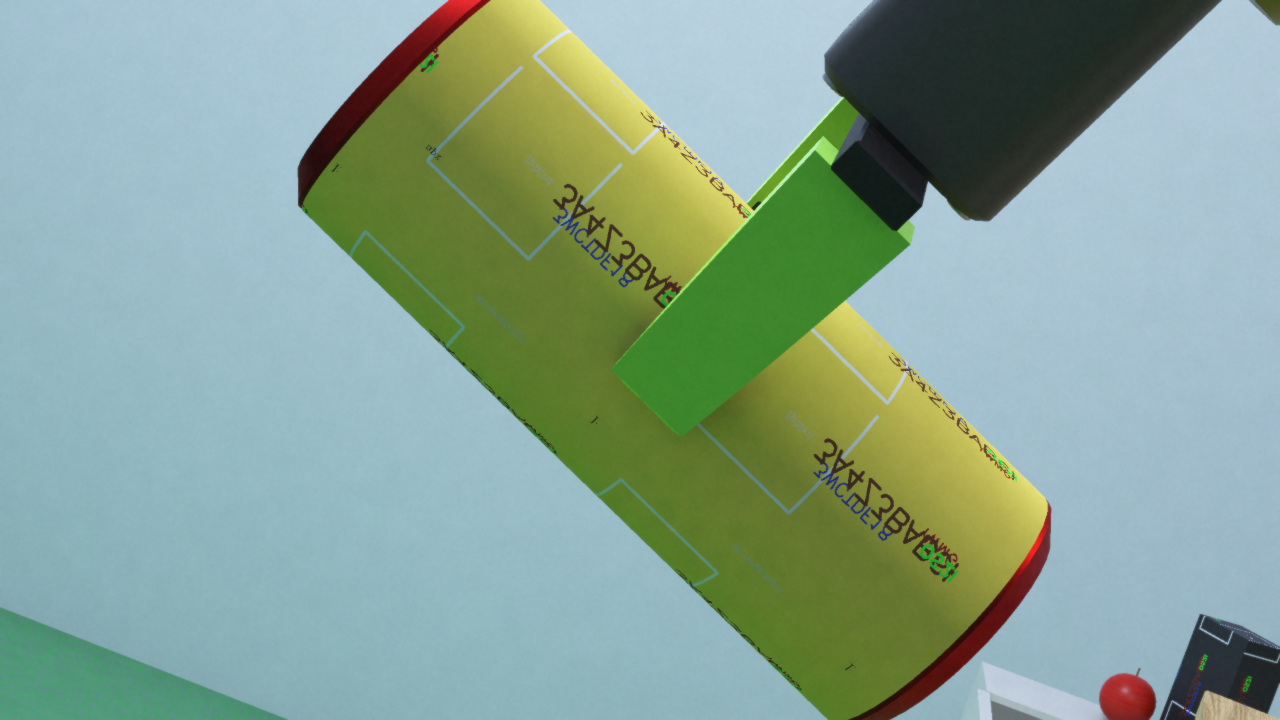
Is the spot at pixel (687, 591) at a shallower depth than the spot at pixel (886, 672)? Return a boolean.
false
Is the spot at pixel (645, 254) at a shallower depth than the spot at pixel (254, 12)? Return a boolean.
true
Is the spot at pixel (288, 167) at a shallower depth than the spot at pixel (764, 365)? Return a boolean.
false
what depth is the can seen at (574, 269) at
In mm, please.
324 millimetres
Quick check: how far is the can seen at (574, 269) from the spot at pixel (288, 167) (mm)?
3264 millimetres
What is the depth value of the spot at pixel (335, 167) (mm)?
328 millimetres
